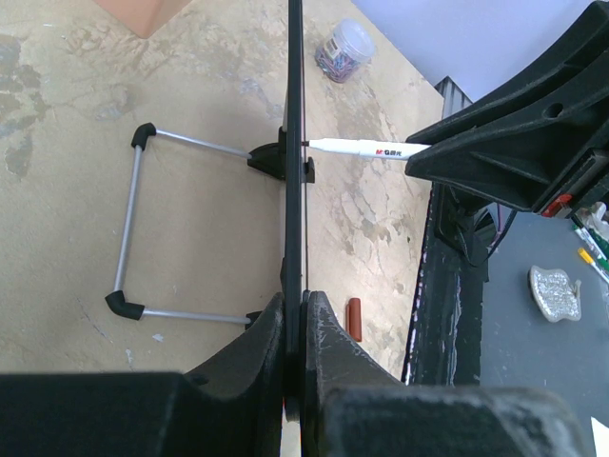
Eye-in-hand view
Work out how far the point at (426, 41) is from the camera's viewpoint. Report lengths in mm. 735 millimeters
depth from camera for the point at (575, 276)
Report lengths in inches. 30.8 inches
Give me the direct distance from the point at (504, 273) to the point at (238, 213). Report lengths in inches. 17.5 inches
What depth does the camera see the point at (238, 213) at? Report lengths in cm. 36.7 centimeters
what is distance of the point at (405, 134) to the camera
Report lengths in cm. 60.1 centimeters
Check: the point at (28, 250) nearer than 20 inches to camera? Yep
